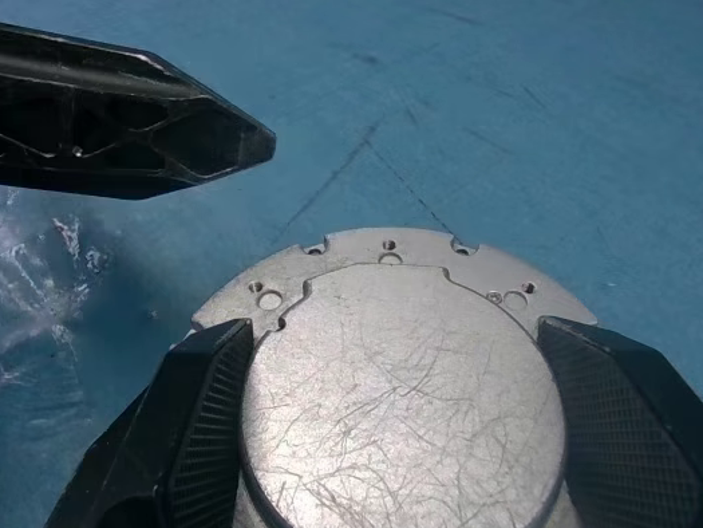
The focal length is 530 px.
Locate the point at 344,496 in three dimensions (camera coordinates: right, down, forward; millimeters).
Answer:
(-1, 35, 79)

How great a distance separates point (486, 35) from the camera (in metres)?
0.261

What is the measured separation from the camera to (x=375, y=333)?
0.323 ft

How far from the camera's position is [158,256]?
161 millimetres

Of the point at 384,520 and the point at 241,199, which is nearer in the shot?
the point at 384,520

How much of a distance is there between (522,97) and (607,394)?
7.07 inches

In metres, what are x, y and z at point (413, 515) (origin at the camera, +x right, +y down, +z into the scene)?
(0.009, 0.037, 0.077)

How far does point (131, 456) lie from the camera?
6.2 cm

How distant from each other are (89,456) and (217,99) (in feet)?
0.240

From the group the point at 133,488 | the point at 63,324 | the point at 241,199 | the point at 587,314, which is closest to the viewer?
the point at 133,488

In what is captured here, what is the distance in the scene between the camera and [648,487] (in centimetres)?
6.8

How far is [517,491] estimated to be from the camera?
3.13 inches

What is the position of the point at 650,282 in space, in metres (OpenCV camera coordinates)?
(0.094, 0.006, 0.169)

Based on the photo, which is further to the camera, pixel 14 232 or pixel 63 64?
pixel 14 232

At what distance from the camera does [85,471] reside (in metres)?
0.061

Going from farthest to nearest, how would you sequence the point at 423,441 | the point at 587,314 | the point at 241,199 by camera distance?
the point at 241,199, the point at 587,314, the point at 423,441

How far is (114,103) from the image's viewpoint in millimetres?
97

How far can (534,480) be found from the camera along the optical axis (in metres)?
0.081

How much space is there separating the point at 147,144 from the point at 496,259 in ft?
0.252

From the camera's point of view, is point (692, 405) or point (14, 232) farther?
point (14, 232)

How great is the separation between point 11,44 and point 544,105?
19.9 cm

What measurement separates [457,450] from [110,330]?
10.4cm
